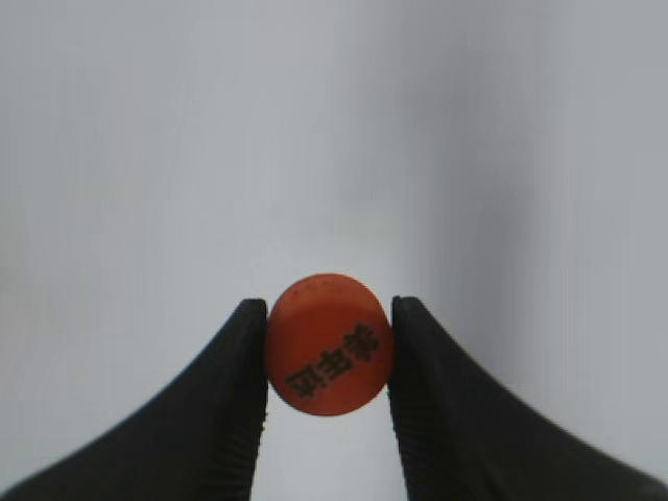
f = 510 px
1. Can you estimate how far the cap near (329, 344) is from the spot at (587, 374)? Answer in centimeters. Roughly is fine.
roughly 25 cm
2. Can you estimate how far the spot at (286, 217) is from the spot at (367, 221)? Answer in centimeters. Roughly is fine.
roughly 5 cm
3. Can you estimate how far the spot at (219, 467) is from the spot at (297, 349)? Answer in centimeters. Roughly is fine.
roughly 4 cm
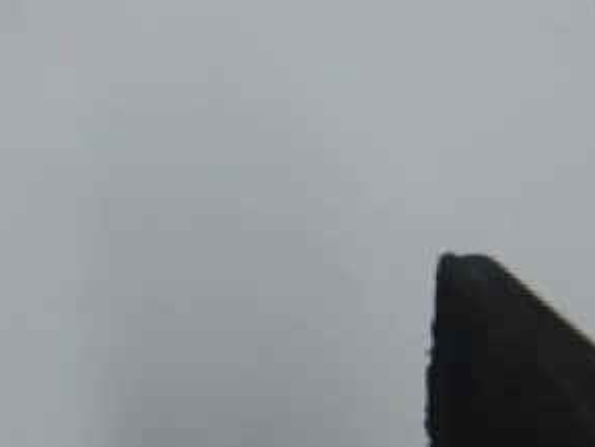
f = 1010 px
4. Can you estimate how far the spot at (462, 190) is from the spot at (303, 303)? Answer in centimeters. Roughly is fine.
roughly 9 cm
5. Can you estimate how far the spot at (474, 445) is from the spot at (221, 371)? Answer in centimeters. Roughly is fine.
roughly 27 cm
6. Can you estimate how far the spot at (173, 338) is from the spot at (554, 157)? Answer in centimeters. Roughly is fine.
roughly 19 cm
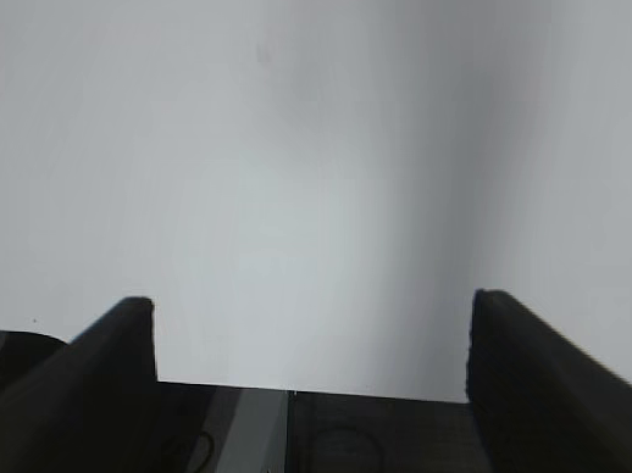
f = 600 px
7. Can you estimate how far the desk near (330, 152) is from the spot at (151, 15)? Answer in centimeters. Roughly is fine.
roughly 11 cm
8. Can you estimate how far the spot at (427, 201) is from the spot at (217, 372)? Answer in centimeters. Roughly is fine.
roughly 15 cm
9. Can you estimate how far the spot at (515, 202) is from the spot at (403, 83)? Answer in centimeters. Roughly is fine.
roughly 9 cm
